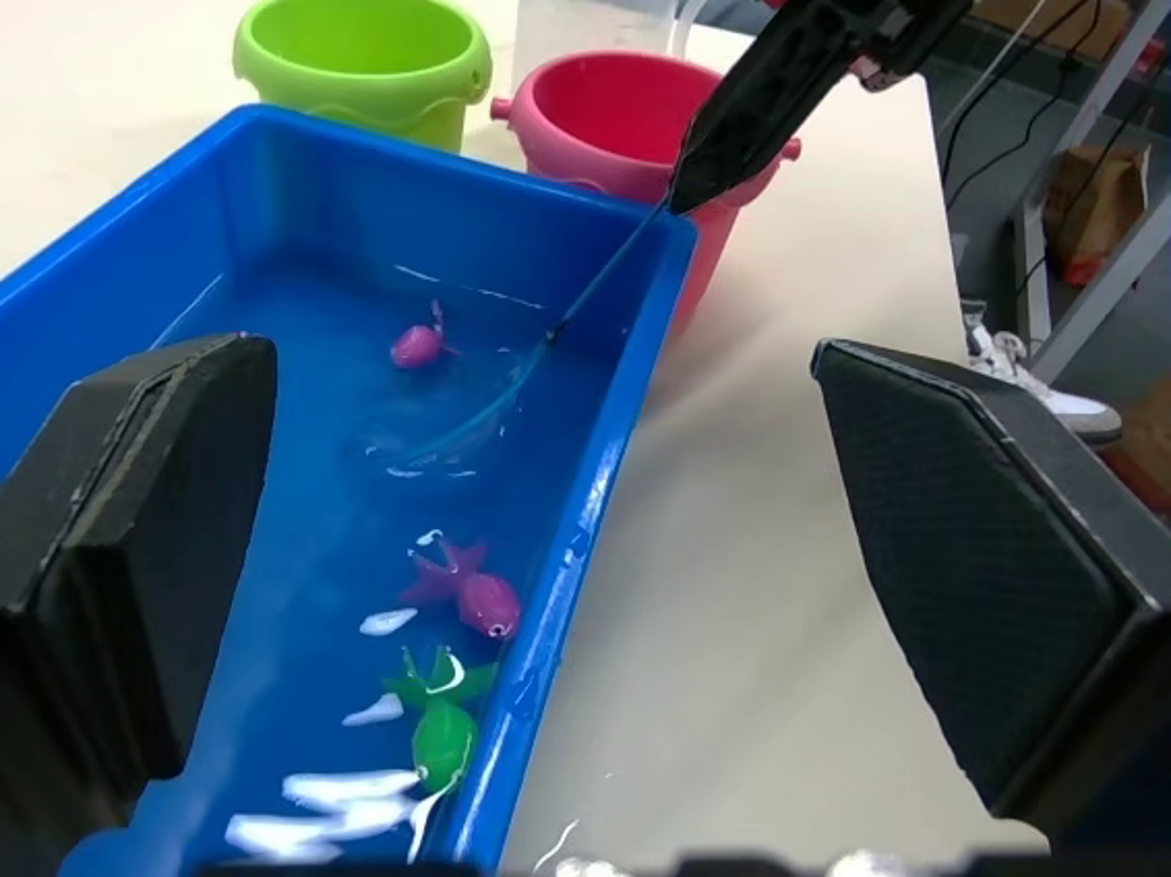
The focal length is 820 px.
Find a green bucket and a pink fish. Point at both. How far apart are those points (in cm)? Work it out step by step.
Green bucket: at (414, 50), depth ≈ 43.7 cm
Pink fish: at (489, 602), depth ≈ 25.9 cm
Gap across the image ≈ 25.0 cm
Depth gap = 43.7 - 25.9 = 17.8 cm
Total distance = √(gap across the image² + depth gap²) = √(25.0² + 17.8²) = 30.7 cm
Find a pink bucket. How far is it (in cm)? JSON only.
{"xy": [598, 121], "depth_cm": 40.6}
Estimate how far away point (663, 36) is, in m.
0.457
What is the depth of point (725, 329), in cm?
40.0
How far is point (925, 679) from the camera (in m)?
0.079
